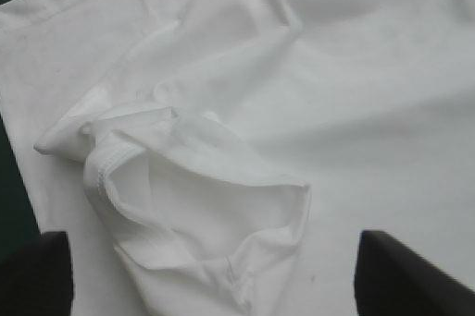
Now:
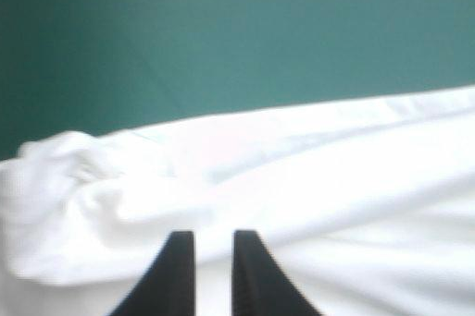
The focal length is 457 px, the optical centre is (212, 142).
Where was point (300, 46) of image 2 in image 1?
out of view
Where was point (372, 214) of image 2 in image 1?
[278, 49]
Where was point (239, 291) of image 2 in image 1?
on the gripper
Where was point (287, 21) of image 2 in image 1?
out of view
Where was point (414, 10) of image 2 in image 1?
out of view
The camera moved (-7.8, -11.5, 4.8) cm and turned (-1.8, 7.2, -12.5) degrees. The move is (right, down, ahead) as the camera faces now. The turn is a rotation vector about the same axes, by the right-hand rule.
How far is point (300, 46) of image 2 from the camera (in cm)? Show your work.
Same point in image 1: out of view, so can't triangulate
Estimated depth: about 29.7 cm
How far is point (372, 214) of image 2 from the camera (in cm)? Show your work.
Same point in image 1: (278, 49)
Lens distortion: small
With the camera's turn undone = (278, 49) rotated by (1.8, -7.2, 12.5) degrees = (241, 46)
Parallax in y = 46 - 214 = -168 px
Pixels from centre = 46 - 142 = -96 px
Depth = (focal length * move down - pixels from centre * move ahead) / parallax = (457 * (-11.5) - (-96) * 4.8) / (-168) = (-5255.5 - (-460.8)) / (-168) = -4794.7 / (-168) = 28.5 cm
